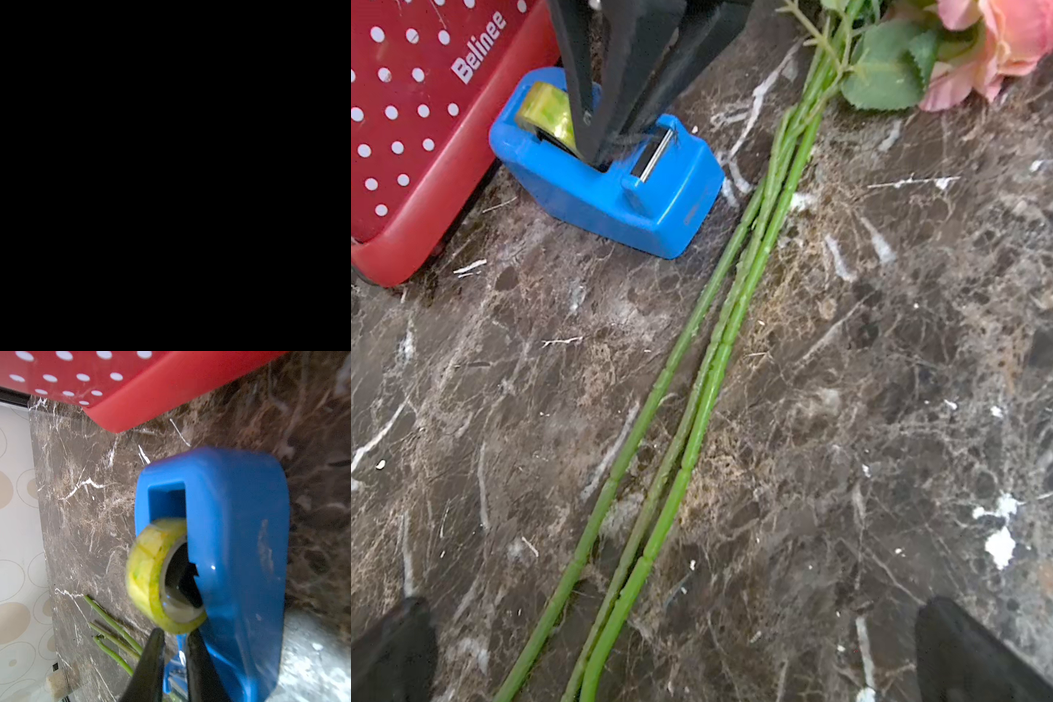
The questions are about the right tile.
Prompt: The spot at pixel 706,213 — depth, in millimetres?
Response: 244 millimetres.

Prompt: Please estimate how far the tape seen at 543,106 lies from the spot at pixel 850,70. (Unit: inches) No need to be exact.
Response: 5 inches.

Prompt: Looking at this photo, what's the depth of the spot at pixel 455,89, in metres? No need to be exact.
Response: 0.27 metres.

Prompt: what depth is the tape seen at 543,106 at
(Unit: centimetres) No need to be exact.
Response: 22 centimetres.

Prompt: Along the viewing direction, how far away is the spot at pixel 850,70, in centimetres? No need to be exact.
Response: 22 centimetres.

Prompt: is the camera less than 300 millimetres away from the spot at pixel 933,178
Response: Yes.

